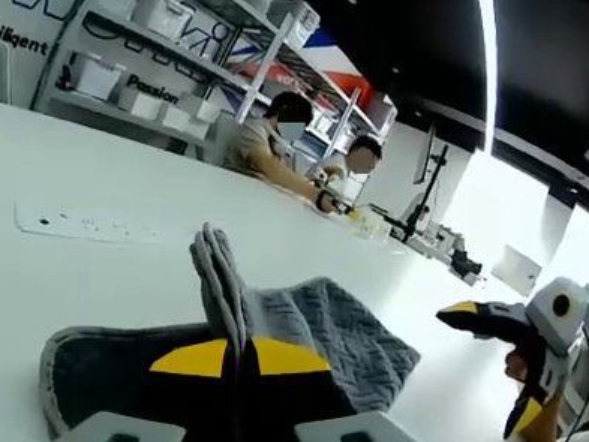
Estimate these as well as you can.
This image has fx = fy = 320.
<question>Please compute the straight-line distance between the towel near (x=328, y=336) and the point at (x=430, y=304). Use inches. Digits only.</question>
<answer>22.6</answer>
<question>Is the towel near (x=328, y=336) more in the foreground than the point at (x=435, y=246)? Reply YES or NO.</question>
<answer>YES</answer>
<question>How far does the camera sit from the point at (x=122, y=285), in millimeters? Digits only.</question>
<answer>262</answer>
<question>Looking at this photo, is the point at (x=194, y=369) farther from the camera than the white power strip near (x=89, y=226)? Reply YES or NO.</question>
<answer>NO</answer>
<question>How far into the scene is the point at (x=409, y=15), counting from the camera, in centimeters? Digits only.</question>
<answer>272.8</answer>
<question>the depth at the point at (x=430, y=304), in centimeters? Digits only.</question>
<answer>76.0</answer>
